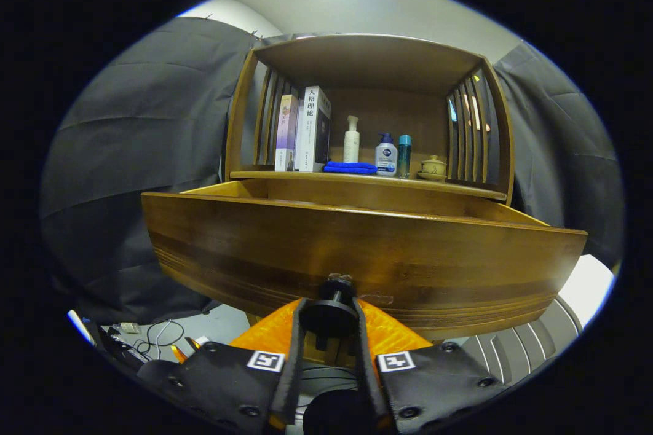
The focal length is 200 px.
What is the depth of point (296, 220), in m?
0.131
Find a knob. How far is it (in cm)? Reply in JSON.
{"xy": [331, 315], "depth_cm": 10.8}
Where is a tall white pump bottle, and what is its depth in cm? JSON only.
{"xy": [352, 138], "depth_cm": 50.6}
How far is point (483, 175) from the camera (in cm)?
34.1
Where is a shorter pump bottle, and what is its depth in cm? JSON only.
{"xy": [386, 155], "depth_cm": 49.4}
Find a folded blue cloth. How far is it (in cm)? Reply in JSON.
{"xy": [350, 165], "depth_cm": 47.5}
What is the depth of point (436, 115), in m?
0.525
